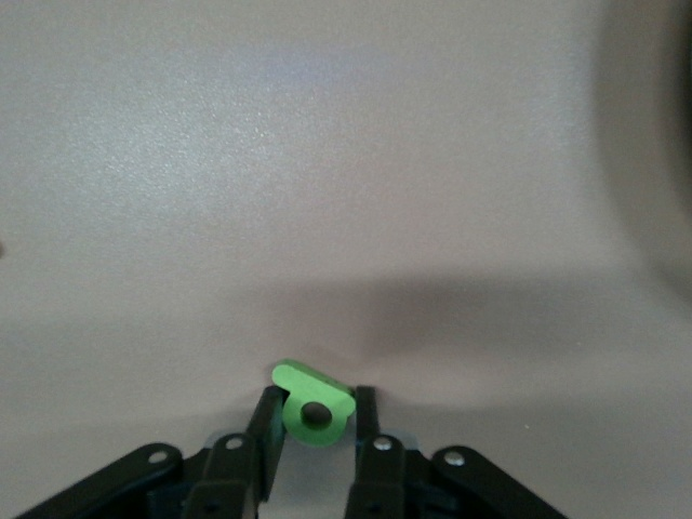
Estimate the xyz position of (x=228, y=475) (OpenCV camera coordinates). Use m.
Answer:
(-0.030, 0.054, 0.104)

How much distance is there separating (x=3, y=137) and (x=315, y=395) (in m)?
0.15

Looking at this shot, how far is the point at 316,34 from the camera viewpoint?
0.15m

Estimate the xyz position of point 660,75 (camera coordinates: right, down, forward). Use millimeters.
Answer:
(110, -66, 146)

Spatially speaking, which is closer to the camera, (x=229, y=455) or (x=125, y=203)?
(x=229, y=455)

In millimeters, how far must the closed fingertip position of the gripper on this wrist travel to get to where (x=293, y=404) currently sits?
17

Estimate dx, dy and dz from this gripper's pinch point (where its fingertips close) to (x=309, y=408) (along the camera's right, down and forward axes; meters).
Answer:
(-0.004, -0.005, -0.008)

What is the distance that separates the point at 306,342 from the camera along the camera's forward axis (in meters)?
0.16

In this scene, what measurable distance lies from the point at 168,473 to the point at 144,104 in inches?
4.81

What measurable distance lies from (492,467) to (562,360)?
6.8 centimetres

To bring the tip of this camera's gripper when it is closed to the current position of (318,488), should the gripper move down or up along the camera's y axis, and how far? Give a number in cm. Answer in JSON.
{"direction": "down", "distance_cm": 2.8}

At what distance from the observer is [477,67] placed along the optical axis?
5.83 inches

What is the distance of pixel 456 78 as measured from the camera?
0.487 ft

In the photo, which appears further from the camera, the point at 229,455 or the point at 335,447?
the point at 335,447

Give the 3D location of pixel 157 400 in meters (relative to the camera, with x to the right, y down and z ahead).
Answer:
(-0.073, 0.053, 0.159)

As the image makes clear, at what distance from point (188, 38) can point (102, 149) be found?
5.1 cm

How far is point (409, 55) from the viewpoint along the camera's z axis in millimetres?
148

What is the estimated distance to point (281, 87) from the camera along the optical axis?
14.9 centimetres

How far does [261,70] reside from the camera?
14.9 cm

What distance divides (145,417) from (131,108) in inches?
4.56

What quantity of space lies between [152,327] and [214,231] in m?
0.04

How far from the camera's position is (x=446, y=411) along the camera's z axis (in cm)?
15.9

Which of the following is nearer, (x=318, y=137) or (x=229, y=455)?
(x=229, y=455)

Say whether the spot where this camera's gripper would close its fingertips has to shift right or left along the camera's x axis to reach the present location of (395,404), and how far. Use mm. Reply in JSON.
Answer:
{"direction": "right", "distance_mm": 28}

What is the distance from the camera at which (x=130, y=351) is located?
157 mm
